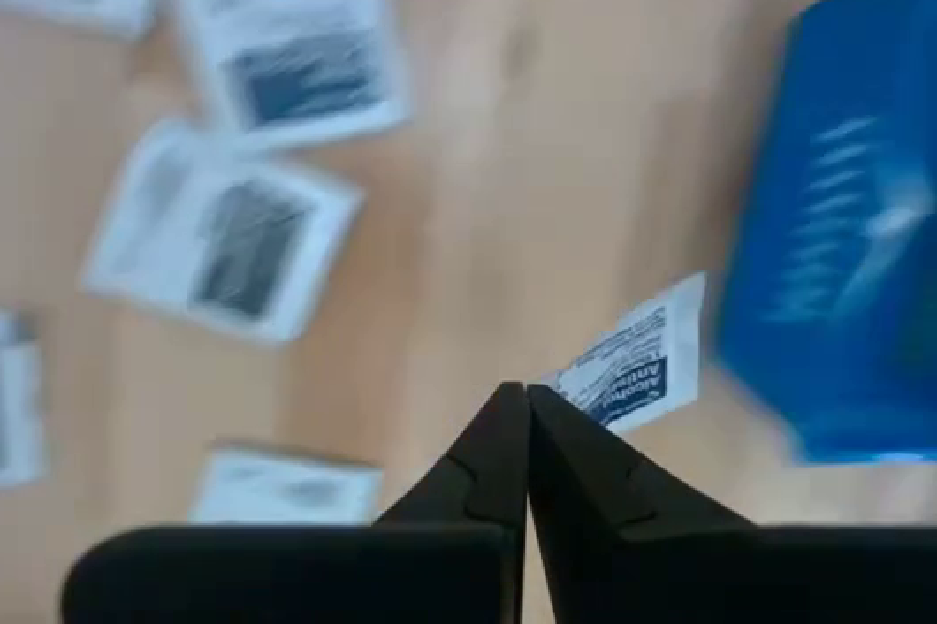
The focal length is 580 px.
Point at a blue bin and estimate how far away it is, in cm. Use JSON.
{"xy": [877, 331], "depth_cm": 22.5}
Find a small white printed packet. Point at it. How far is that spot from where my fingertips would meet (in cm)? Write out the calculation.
Where the fingertips would meet: at (526, 404), depth ≈ 10.9 cm
Small white printed packet: at (264, 488), depth ≈ 17.5 cm
Forward = object depth - fingertip depth = 17.5 - 10.9 = 6.6 cm
Right of the fingertips ≈ -7.4 cm
Down from the fingertips ≈ 3.7 cm
Distance = sqrt(forward^2 + right^2 + down^2) = sqrt(6.6^2 + (-7.4)^2 + 3.7^2) = 10.6 cm
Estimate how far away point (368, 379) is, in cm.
17.7
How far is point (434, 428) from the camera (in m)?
0.189
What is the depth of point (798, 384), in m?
0.173
